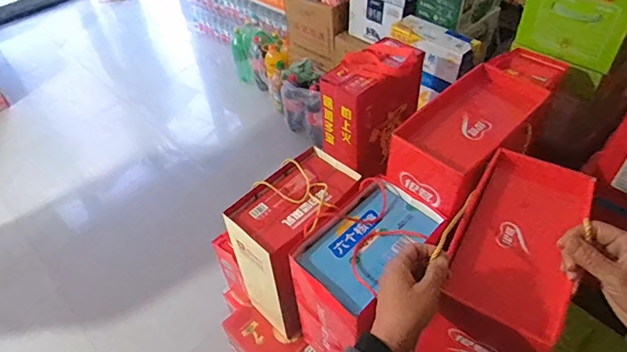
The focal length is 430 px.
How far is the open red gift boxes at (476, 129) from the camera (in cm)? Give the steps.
Edge pixels: (407, 190), (533, 80)
Physical span ≈ 29.5 cm
Span in the image = sqrt((533 - 407)^2 + (190 - 80)^2) = 167 px
Distance from the camera = focal length * physical span / span in the image = 430 * 29.5 / 167 = 76.0 cm
